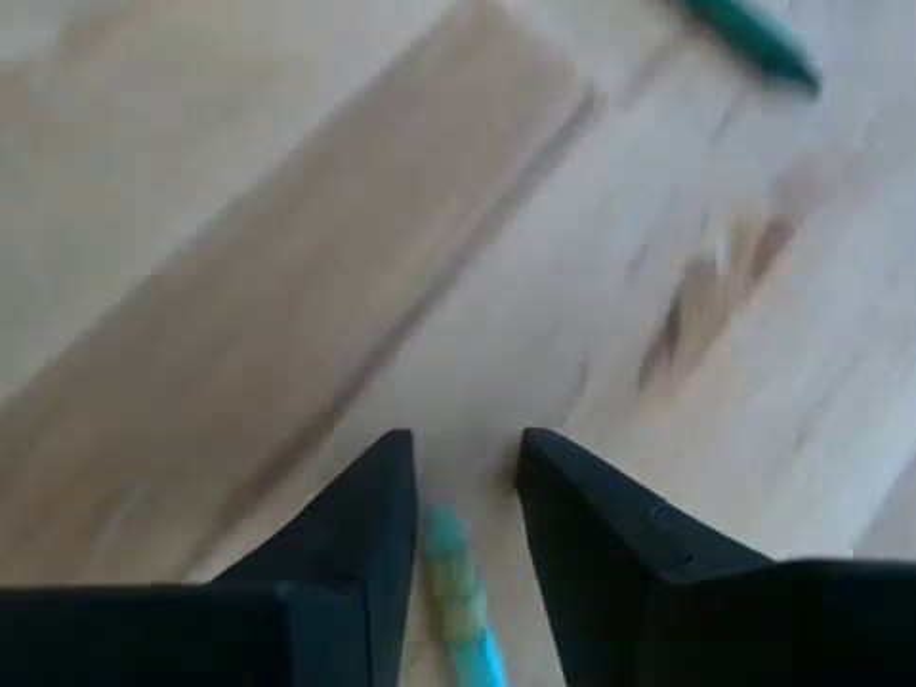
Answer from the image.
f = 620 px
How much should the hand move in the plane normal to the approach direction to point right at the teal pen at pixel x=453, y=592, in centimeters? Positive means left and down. [+0.3, +1.7]
